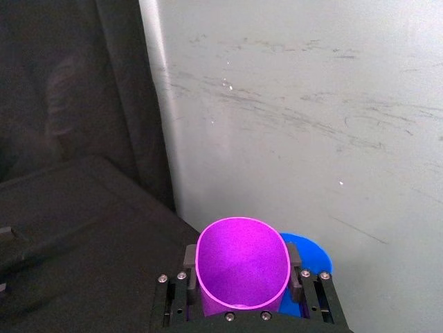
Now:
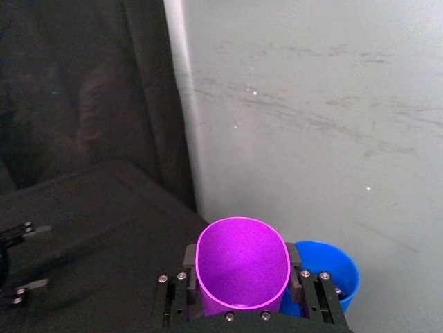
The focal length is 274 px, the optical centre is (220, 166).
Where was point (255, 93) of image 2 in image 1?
[230, 88]
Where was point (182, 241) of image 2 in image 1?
[158, 239]
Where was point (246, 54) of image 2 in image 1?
[222, 48]
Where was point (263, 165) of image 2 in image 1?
[240, 160]
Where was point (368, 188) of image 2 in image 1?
[341, 182]
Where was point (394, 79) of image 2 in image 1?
[364, 75]
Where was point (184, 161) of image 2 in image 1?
[161, 157]
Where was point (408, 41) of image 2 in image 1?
[377, 38]
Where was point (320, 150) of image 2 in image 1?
[295, 145]
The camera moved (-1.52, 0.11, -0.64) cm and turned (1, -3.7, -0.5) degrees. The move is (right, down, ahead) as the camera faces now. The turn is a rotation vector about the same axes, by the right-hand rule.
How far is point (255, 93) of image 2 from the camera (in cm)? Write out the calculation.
Same point in image 1: (230, 88)
Lens distortion: small
With the camera's turn undone = (230, 88) rotated by (-1, 3.7, 0.5) degrees = (248, 93)
Disparity in x = 248 - 255 = -7 px, too small to triangulate
Depth ≈ 69.4 cm
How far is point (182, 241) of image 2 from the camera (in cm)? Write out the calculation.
Same point in image 1: (158, 239)
Lens distortion: small
With the camera's turn undone = (158, 239) rotated by (-1, 3.7, 0.5) degrees = (175, 243)
Disparity in x = 175 - 182 = -7 px, too small to triangulate
Depth ≈ 50.2 cm
